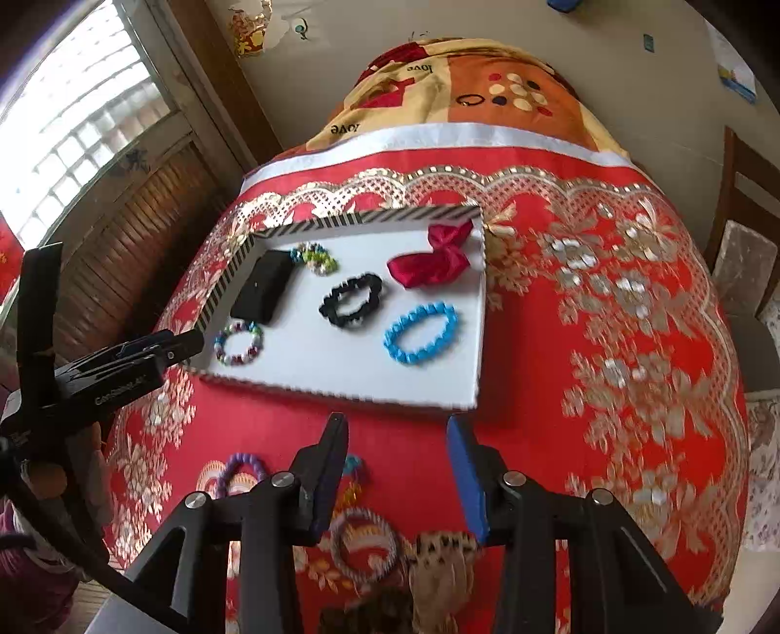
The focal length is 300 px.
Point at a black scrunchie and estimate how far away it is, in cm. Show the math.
Location: (369, 280)
Edge pixels: (324, 317), (381, 283)
Apparent span = sqrt((381 - 324)^2 + (317 - 283)^2) = 66 px
Actual span ≈ 6.8 cm
Depth = focal length * actual span / apparent span = 300 * 6.8 / 66 = 30.9 cm
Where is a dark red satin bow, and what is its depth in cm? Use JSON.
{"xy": [445, 263], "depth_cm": 28.0}
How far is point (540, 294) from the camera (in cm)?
26.5
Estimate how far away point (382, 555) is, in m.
0.186
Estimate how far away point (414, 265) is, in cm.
28.8
